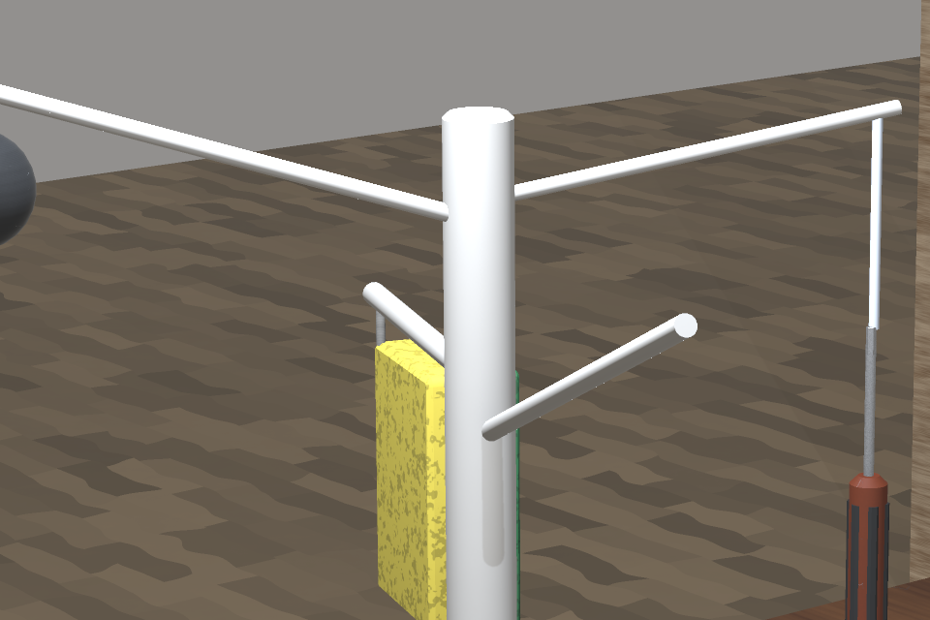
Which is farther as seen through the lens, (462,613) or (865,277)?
(865,277)

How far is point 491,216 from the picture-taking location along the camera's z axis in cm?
123.7

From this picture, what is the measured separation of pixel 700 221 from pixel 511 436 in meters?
4.156

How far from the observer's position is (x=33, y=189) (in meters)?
1.186

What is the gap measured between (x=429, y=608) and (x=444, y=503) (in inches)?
1.59

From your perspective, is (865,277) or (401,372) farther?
(865,277)

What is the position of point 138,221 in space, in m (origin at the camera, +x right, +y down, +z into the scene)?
(-0.486, -0.132, 5.432)

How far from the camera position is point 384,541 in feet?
4.519

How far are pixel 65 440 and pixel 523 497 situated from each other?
1.916 feet

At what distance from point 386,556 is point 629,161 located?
20.3 cm

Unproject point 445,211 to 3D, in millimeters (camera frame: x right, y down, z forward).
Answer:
(-7, -33, 1241)

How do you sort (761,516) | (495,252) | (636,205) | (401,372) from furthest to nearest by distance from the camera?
(636,205)
(761,516)
(401,372)
(495,252)

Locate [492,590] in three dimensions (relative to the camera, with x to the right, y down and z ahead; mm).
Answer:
(10, 97, 1268)

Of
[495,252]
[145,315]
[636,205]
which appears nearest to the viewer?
[495,252]

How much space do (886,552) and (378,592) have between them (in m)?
2.359

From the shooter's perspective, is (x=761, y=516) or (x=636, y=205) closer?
(x=761, y=516)

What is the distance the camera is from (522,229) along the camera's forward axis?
5356mm

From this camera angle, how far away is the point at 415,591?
4.417ft

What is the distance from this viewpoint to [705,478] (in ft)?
13.313

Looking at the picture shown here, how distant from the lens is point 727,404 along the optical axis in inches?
171.97

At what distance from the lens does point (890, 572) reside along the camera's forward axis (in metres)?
3.714

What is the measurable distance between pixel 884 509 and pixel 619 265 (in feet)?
12.447

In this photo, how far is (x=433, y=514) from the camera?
4.342 feet
